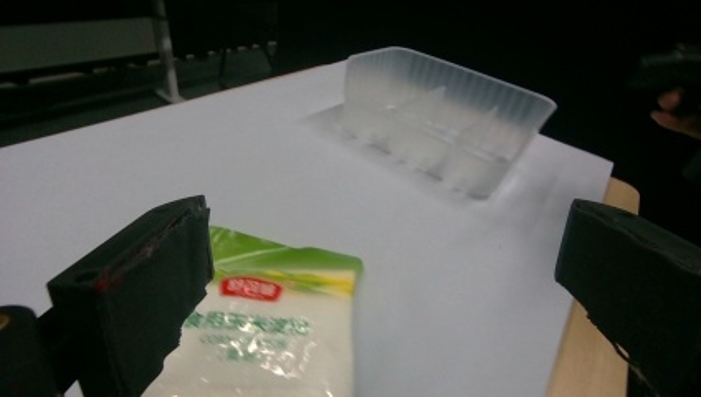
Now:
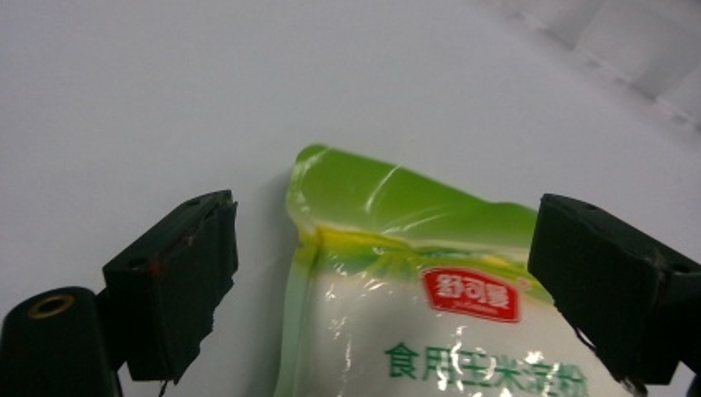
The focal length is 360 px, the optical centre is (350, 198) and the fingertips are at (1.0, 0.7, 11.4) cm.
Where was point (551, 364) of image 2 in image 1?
[288, 319]
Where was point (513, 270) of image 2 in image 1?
[283, 277]
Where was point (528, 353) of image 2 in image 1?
[276, 315]
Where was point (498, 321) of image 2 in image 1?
[263, 301]
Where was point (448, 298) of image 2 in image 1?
[233, 290]
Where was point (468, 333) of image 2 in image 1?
[239, 306]
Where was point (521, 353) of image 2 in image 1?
[271, 315]
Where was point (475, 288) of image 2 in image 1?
[252, 285]
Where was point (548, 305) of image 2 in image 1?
[301, 293]
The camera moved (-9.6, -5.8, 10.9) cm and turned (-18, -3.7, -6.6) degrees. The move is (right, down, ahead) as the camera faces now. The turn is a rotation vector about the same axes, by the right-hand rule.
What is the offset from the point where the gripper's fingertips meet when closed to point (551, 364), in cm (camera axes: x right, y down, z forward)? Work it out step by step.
Match in image 1: (288, 319)
Lens distortion: small
With the camera's turn undone = (288, 319) rotated by (18, 3.7, 6.6) degrees = (308, 195)
Parallax in x = 308 - 551 = -243 px
Pixels from centre = 308 - 350 = -42 px
Depth = (focal length * move right - pixels from centre * move ahead) / parallax = (360 * (-9.6) - (-42) * 10.9) / (-243) = (-3456 - (-457.8)) / (-243) = -2998.2 / (-243) = 12.3 cm
Right of the camera = (x - centre x) * depth / focal length = (551 - 350) * 12.3 / 360 = 6.9 cm
Down from the camera = (y - centre y) * depth / focal length = (364 - 198) * 12.3 / 360 = 5.7 cm
Offset = (right, down, depth) - fingertips = (6.9, 5.7, 12.3) - (1.0, 0.7, 11.4) = (5.9, 5.0, 0.9) cm
Between the fingers? no
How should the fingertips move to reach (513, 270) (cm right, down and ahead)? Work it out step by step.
Match in image 1: (283, 277)
Lens distortion: small
With the camera's turn undone = (283, 277) rotated by (18, 3.7, 6.6) degrees = (306, 156)
Parallax in x = 306 - 513 = -207 px
Pixels from centre = 306 - 350 = -44 px
Depth = (focal length * move right - pixels from centre * move ahead) / parallax = (360 * (-9.6) - (-44) * 10.9) / (-207) = (-3456 - (-479.6)) / (-207) = -2976.4 / (-207) = 14.4 cm
Right of the camera = (x - centre x) * depth / focal length = (513 - 350) * 14.4 / 360 = 6.5 cm
Down from the camera = (y - centre y) * depth / focal length = (270 - 198) * 14.4 / 360 = 2.9 cm
Offset = (right, down, depth) - fingertips = (6.5, 2.9, 14.4) - (1.0, 0.7, 11.4) = (5.5, 2.2, 3.0) cm
Between the fingers? no
